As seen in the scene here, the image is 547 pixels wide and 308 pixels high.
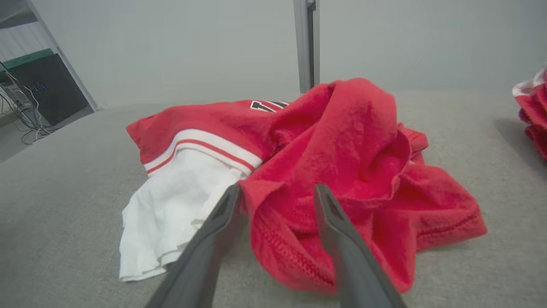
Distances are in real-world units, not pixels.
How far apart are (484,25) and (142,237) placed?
0.813 m

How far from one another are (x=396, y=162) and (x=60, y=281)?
11.00 inches

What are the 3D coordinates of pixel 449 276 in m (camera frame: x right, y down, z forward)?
(0.109, 0.065, 0.125)

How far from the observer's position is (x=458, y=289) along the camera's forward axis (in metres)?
0.120

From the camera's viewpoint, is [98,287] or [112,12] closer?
[98,287]

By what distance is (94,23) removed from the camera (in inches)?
29.25

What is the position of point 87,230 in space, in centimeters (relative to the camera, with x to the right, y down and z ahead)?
(-17.8, 5.8, 20.1)

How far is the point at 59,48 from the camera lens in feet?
2.718

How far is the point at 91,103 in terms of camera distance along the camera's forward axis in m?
0.997

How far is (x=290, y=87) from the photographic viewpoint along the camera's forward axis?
2.399 ft

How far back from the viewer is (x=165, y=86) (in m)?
0.850

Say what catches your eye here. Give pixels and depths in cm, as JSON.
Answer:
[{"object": "garment", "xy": [342, 140], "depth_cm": 13.6}]

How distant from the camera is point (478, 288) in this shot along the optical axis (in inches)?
4.65

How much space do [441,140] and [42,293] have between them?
397 mm

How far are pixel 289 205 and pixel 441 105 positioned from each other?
296mm

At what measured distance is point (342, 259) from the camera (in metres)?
0.070

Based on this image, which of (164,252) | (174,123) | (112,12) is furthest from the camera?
(112,12)

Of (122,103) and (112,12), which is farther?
(122,103)
